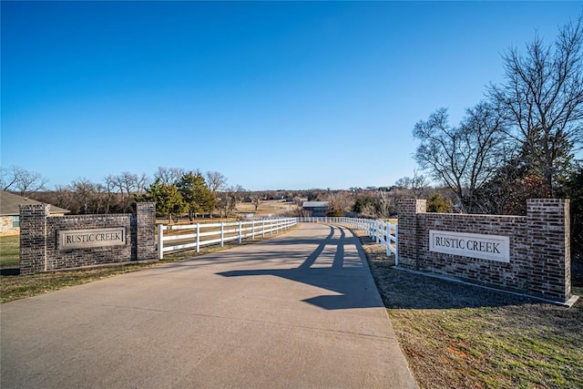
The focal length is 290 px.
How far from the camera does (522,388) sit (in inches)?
106

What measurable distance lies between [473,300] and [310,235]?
570 inches

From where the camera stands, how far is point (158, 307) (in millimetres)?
4746

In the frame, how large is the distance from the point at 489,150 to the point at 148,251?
91.9 feet

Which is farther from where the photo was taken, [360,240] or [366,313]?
[360,240]

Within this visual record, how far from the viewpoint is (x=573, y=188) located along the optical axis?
34.9 feet

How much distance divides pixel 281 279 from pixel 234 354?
351cm

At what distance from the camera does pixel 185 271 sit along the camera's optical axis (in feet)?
24.9

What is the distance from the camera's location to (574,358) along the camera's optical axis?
10.8 ft

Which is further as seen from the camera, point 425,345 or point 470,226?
point 470,226

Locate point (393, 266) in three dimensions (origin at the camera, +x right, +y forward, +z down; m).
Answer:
(2.97, 8.41, 2.10)

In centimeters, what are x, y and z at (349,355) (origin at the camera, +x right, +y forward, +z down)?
(65, 321, 180)

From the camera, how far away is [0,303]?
502 cm

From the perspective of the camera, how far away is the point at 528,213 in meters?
5.68

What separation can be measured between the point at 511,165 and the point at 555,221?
49.7 feet

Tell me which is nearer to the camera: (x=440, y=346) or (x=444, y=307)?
(x=440, y=346)

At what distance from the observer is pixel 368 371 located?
2910 mm

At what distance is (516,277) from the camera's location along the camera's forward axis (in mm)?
5758

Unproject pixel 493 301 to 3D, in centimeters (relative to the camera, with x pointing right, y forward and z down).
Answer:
(367, 523, 194)

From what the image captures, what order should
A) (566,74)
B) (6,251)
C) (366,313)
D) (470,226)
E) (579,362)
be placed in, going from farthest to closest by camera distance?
(566,74), (6,251), (470,226), (366,313), (579,362)

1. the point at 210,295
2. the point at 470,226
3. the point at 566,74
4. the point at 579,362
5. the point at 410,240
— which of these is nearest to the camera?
the point at 579,362

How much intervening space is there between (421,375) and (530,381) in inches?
41.4

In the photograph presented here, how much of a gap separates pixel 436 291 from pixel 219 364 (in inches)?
182
